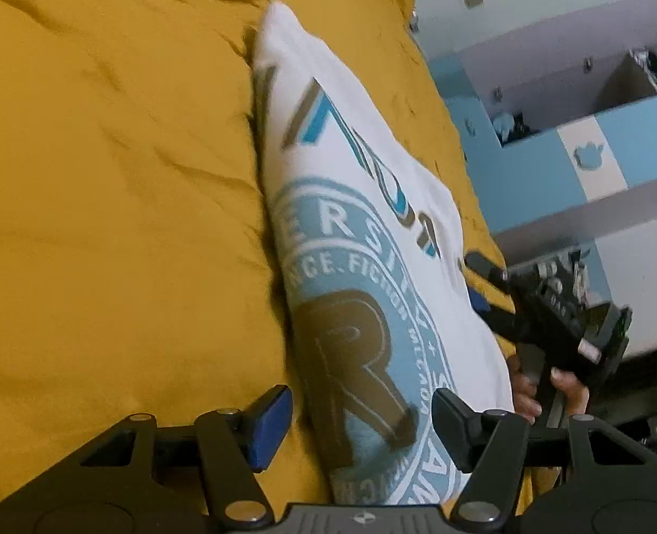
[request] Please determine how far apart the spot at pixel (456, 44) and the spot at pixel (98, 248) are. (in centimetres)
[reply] approximately 262.3 centimetres
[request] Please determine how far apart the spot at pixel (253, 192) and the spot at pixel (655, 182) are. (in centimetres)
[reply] approximately 195.5 centimetres
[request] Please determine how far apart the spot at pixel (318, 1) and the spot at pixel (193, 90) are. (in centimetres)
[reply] approximately 35.3 centimetres
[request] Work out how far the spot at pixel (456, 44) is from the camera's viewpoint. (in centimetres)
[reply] approximately 215.3 centimetres
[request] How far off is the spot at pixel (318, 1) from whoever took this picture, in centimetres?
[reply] approximately 43.0 centimetres
